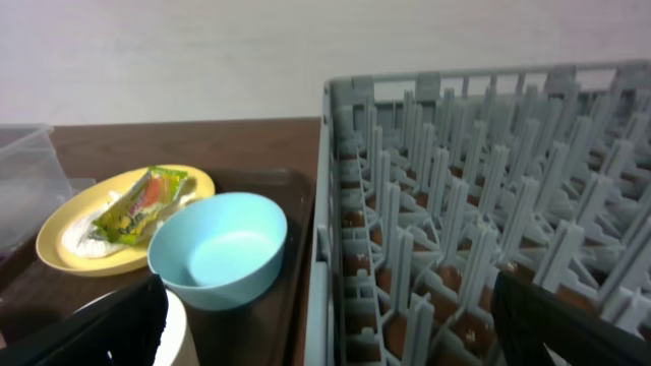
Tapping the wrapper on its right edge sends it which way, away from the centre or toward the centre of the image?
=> away from the centre
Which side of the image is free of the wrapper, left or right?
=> right
